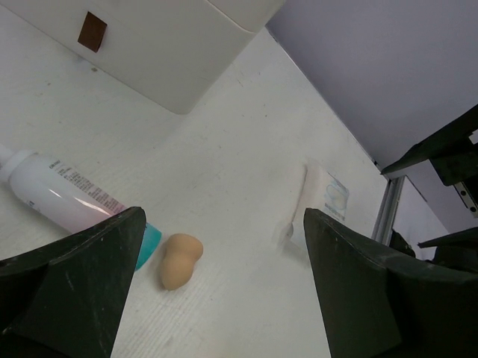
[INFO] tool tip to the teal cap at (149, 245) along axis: 4.0 centimeters
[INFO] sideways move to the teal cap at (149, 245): left: 7.0 centimeters
